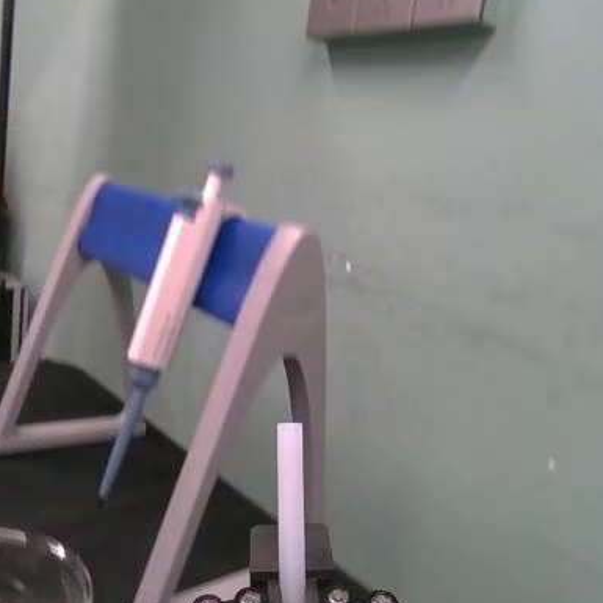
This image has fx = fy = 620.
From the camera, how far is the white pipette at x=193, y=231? Roughly 16.2 inches.
